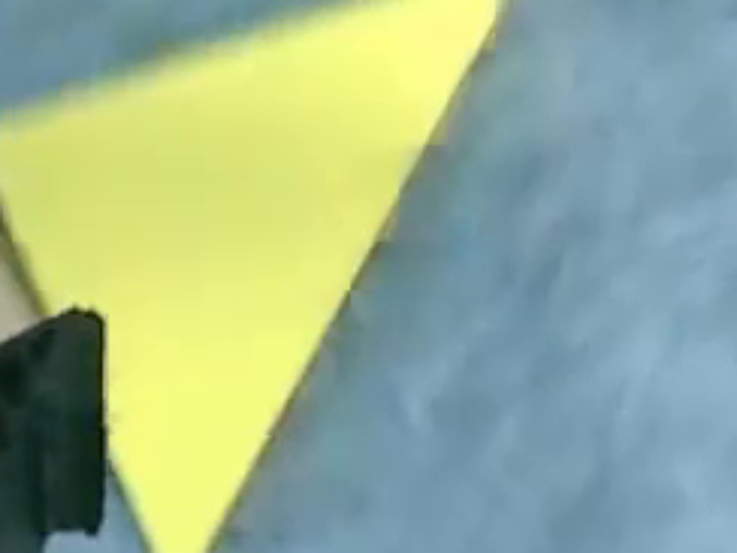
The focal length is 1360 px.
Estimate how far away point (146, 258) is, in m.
0.169
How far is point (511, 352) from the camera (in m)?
0.173
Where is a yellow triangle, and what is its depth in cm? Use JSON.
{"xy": [200, 194], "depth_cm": 16.5}
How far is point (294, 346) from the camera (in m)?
0.168
